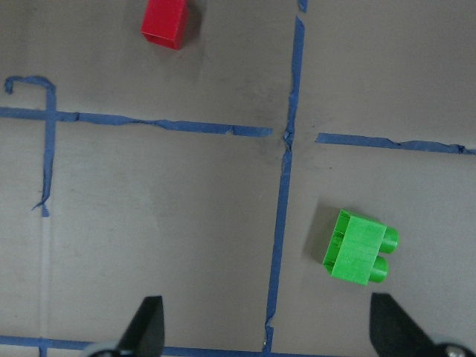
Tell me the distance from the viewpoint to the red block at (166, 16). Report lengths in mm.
Approx. 307 millimetres

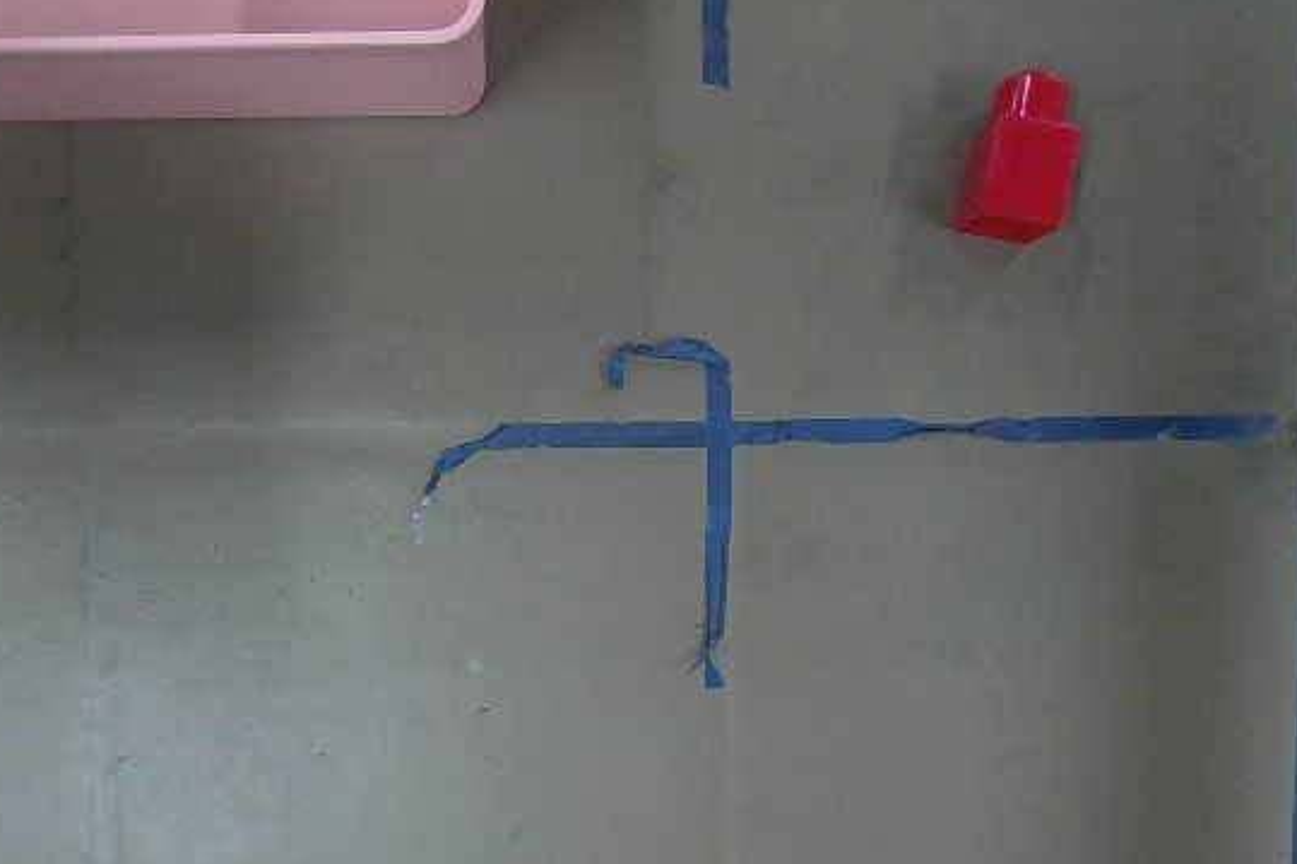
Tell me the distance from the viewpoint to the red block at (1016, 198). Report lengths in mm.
Approx. 409 millimetres

